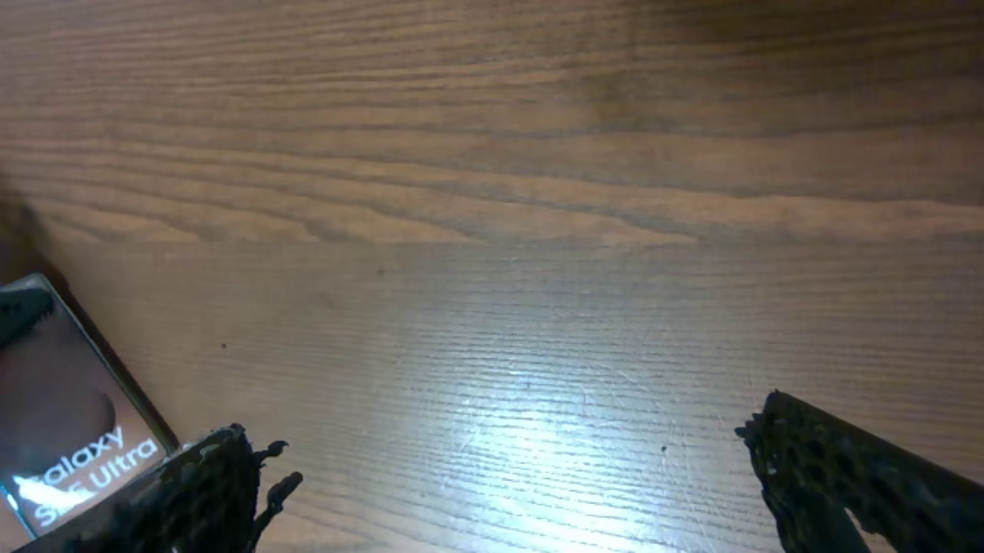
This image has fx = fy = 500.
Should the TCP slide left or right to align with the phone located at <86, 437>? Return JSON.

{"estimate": "left"}

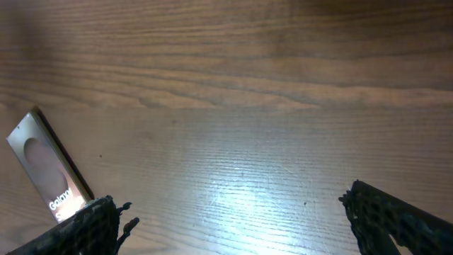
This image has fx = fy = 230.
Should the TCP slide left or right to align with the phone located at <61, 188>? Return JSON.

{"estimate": "left"}

